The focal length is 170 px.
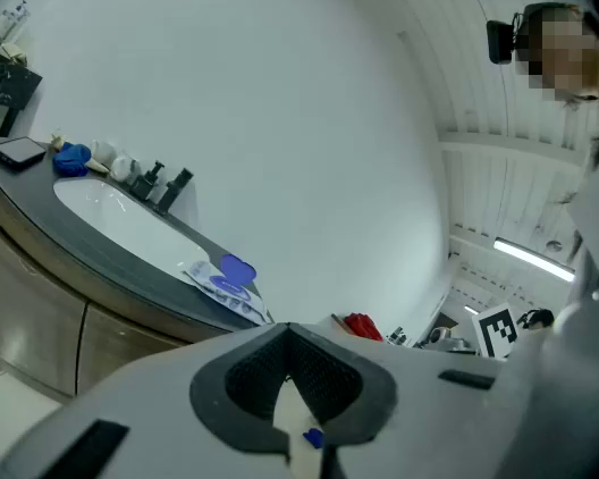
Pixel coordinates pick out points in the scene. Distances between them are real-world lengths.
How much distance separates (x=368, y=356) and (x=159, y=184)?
2.325ft

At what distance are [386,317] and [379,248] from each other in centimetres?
114.3

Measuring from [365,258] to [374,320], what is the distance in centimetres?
97.3

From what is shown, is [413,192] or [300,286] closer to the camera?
[300,286]

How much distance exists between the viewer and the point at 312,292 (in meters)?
1.047

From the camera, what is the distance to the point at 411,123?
1.069m

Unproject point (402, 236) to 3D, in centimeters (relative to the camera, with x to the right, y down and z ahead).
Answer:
(90.1, -2.7, 140.7)

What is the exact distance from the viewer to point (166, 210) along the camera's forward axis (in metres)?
0.478

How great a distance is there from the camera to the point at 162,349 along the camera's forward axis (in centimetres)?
21.8

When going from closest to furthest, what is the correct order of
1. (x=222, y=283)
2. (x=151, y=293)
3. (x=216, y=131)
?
(x=151, y=293) → (x=222, y=283) → (x=216, y=131)

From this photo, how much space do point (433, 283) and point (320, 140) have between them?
3204 mm

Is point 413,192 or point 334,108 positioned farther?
point 413,192

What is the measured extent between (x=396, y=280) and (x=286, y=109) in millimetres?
1754

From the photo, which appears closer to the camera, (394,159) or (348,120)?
(348,120)

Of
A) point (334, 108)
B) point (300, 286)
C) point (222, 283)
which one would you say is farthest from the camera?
point (300, 286)

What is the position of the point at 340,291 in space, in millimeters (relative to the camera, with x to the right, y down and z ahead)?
(300, 369, 1193)

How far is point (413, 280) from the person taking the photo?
1942mm

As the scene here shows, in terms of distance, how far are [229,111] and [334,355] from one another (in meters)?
0.748

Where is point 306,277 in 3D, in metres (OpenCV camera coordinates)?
(0.044, 0.220, 0.979)

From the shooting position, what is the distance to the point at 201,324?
25.2 centimetres

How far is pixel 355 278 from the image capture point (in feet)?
4.042

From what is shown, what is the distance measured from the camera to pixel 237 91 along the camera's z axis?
1.659 ft

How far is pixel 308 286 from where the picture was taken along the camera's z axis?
39.70 inches
